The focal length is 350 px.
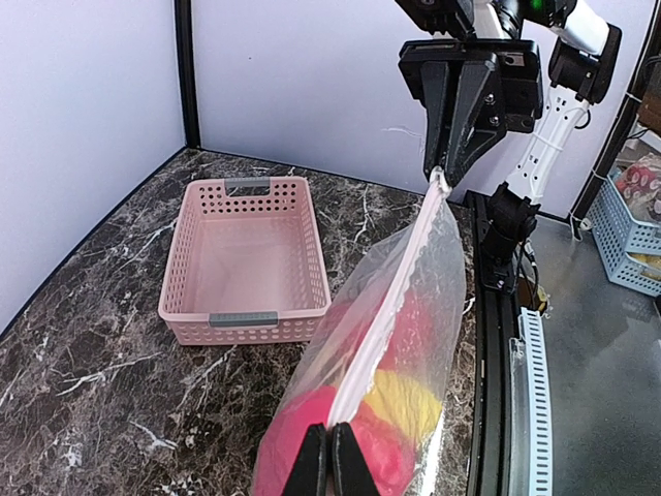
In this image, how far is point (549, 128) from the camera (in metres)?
0.442

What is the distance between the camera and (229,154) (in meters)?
0.822

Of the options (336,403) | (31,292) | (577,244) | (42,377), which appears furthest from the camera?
(577,244)

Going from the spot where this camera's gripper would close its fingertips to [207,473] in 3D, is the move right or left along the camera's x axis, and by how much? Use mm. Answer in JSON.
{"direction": "left", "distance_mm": 131}

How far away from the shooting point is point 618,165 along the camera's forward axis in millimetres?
598

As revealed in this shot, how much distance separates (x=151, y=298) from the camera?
0.497 metres

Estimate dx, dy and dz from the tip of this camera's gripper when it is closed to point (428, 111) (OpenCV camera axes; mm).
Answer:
(64, -141, 112)

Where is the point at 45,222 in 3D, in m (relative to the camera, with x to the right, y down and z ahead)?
(-0.485, -0.047, 0.490)

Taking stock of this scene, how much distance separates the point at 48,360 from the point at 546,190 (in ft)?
3.406

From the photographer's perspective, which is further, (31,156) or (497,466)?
(31,156)

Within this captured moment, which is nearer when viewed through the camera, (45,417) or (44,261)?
(45,417)

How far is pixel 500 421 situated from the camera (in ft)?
1.296

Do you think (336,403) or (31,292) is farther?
(31,292)

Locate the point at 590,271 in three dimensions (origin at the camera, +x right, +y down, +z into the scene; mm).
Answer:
(583, 48, 616)

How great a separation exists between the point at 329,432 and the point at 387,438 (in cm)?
4.5

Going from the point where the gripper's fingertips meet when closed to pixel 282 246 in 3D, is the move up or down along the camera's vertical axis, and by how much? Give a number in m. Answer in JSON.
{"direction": "up", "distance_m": 0.059}

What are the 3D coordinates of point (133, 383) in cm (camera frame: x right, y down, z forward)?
(-24.5, 17.5, 39.4)

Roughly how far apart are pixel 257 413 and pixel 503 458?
0.315 metres

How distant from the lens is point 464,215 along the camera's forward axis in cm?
71.9

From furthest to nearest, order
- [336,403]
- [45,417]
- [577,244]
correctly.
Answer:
[577,244] → [45,417] → [336,403]

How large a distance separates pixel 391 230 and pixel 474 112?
474 millimetres

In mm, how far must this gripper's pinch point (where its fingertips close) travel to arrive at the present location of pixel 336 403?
11

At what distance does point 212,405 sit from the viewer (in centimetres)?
39.1

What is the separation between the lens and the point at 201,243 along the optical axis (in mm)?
589

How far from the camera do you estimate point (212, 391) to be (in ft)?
1.328

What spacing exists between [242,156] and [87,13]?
19.15 inches

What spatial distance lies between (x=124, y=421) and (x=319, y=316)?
28.0 cm
